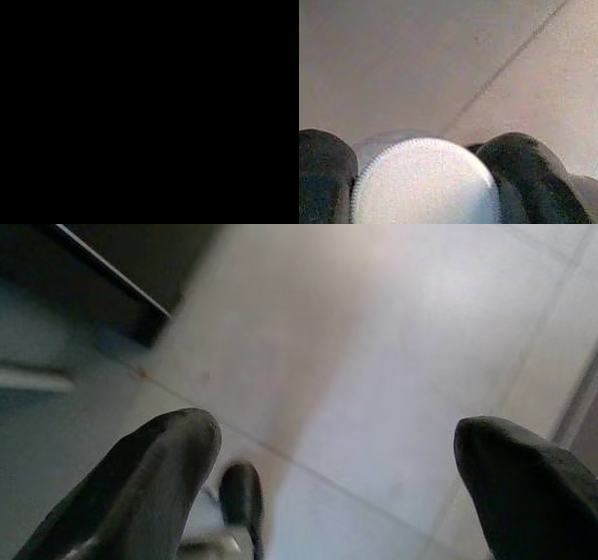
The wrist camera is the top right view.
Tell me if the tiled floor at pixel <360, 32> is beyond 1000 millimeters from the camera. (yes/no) no
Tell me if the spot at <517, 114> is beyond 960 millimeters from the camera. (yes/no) no
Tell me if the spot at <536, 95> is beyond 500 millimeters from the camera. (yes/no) yes
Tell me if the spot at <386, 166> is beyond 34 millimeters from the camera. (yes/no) yes
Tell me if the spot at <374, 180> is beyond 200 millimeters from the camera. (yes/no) no
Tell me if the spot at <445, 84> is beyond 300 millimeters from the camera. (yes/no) yes
